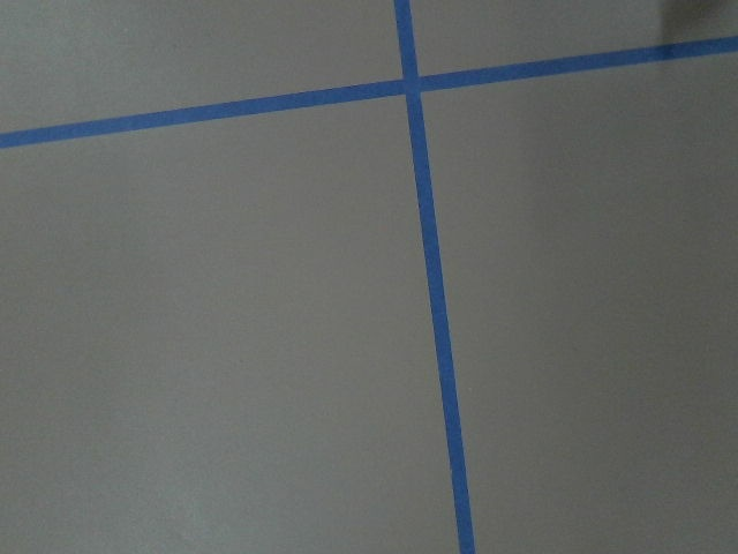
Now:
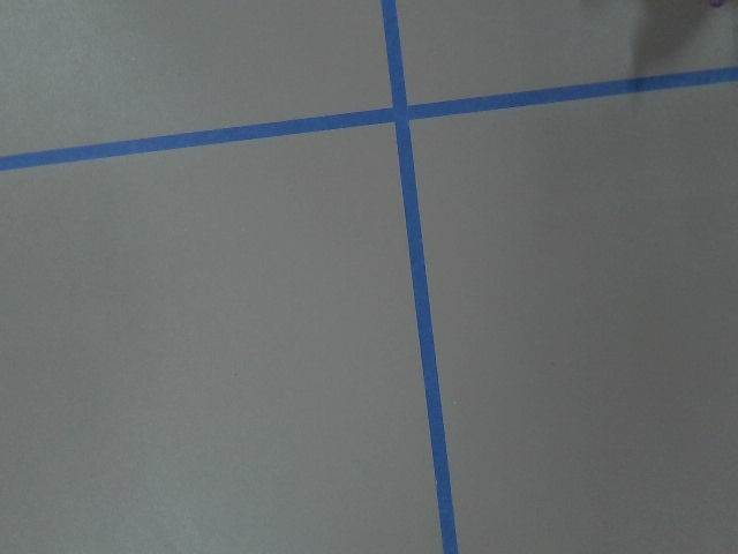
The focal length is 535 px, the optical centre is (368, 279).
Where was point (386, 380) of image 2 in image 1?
[399, 366]
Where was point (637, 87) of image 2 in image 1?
[662, 54]
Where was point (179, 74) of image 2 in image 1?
[175, 45]
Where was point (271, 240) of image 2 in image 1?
[276, 221]
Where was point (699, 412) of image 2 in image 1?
[724, 397]
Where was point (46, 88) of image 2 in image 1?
[35, 62]
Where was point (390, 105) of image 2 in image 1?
[400, 76]
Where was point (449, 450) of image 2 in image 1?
[464, 439]
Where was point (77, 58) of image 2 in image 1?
[67, 29]
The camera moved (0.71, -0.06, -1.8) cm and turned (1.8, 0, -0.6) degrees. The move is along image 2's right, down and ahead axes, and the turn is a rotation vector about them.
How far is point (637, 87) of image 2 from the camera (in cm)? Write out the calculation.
Same point in image 1: (662, 54)
Lens distortion: small
Corrected for the turn = (662, 54) rotated by (-1.8, 0, 0.6) degrees = (661, 77)
Disparity in x = 661 - 637 = 24 px
Pixels from centre = 661 - 368 = 293 px
Depth = (focal length * move right - pixels from centre * move ahead) / disparity = (535 * 0.71 - 293 * (-1.8)) / 24 = (379.85 - (-527.4)) / 24 = 907.25 / 24 = 37.8 cm
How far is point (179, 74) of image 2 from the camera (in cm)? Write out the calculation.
Same point in image 1: (175, 45)
Lens distortion: small
Corrected for the turn = (175, 45) rotated by (-1.8, 0, 0.6) degrees = (180, 63)
Disparity in y = 63 - 74 = -11 px
Pixels from centre = 63 - 279 = -216 px
Depth = (focal length * move down - pixels from centre * move ahead) / disparity = (535 * (-0.06) - (-216) * (-1.8)) / (-11) = (-32.1 - 388.8) / (-11) = -420.9 / (-11) = 38.3 cm
